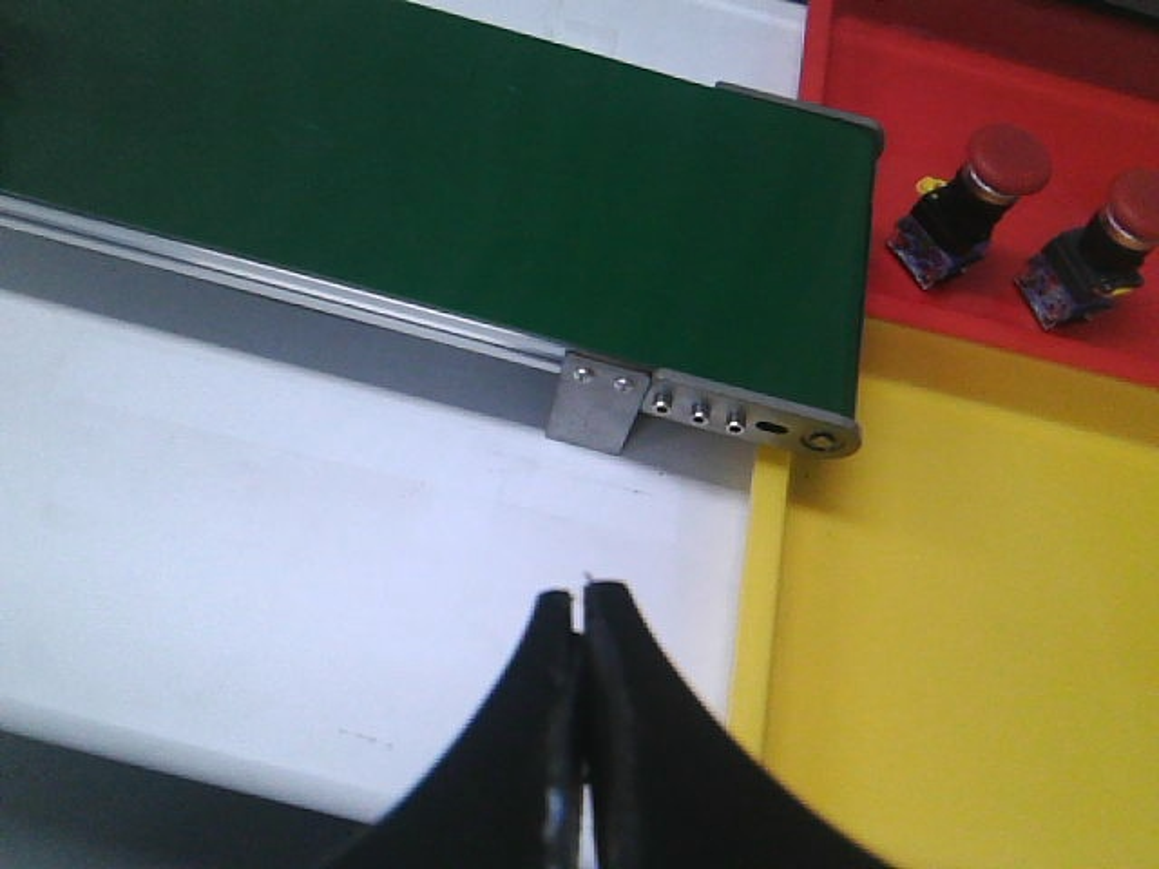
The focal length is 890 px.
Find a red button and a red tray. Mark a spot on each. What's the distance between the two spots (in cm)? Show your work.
Red button: pixel (1007, 158), depth ≈ 38.8 cm
Red tray: pixel (1063, 71), depth ≈ 53.6 cm
Difference in the image plane ≈ 14.1 cm
Depth difference = 53.6 - 38.8 = 14.8 cm
Straight-line distance = √(difference in the image plane² + depth difference²) = √(14.1² + 14.8²) = 20.4 cm
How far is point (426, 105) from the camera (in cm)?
36.7
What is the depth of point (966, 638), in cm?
36.5
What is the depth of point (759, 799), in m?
0.068
